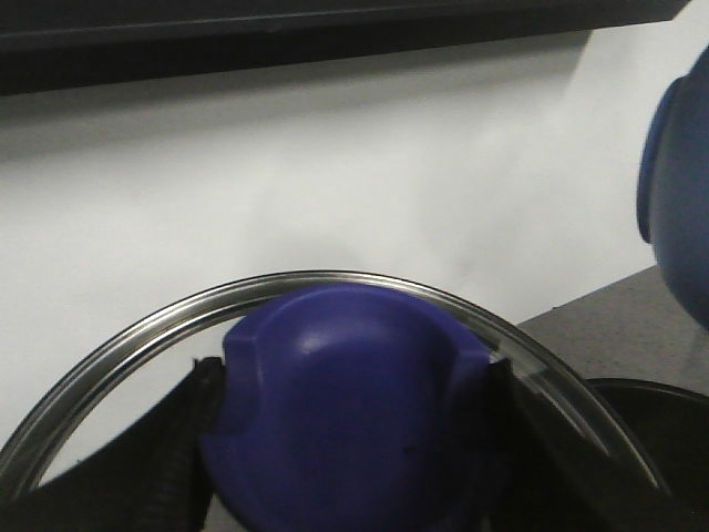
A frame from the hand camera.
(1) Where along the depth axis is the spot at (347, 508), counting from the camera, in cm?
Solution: 9.5cm.
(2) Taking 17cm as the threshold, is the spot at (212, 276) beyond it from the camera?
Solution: Yes.
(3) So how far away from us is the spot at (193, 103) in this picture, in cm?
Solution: 31.2cm.
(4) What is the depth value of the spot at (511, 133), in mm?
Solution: 457mm.
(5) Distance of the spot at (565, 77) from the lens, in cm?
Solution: 46.3cm.
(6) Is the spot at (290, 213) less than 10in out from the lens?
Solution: No.
